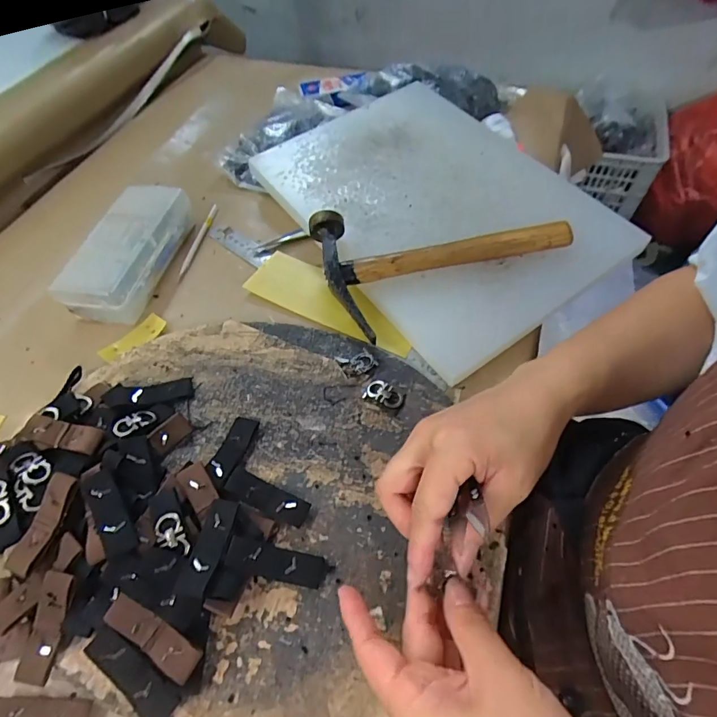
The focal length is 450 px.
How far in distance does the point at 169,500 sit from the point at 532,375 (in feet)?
0.827

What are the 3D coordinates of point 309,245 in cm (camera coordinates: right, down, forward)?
(-5.4, -12.4, 49.9)

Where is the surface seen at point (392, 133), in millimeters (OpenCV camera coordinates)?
(42, -278, 563)

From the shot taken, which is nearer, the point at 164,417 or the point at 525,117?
the point at 164,417

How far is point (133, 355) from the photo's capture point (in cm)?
41.4

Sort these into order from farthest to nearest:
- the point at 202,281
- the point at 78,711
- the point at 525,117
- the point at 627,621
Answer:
the point at 525,117 > the point at 202,281 > the point at 78,711 > the point at 627,621

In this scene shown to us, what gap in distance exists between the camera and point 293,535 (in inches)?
12.37

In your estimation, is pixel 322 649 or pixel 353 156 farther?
pixel 353 156

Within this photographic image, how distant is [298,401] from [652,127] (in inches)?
66.01

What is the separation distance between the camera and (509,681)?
198 mm

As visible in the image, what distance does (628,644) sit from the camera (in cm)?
23.8

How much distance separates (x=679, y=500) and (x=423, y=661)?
0.149 metres

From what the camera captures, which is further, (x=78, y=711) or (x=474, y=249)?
(x=474, y=249)

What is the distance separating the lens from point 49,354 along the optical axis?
825mm

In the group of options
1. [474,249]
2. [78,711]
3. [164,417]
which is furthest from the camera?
[474,249]

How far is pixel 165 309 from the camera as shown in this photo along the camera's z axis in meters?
0.471

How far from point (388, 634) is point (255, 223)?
0.453 meters

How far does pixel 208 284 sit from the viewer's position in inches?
19.17

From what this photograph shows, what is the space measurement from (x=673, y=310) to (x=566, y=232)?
0.464 ft

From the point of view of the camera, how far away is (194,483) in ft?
1.034

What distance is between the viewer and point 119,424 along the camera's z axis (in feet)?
1.144

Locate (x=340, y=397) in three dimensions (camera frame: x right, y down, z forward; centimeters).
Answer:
(-1.5, 3.2, 37.5)

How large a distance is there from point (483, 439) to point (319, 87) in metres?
0.691
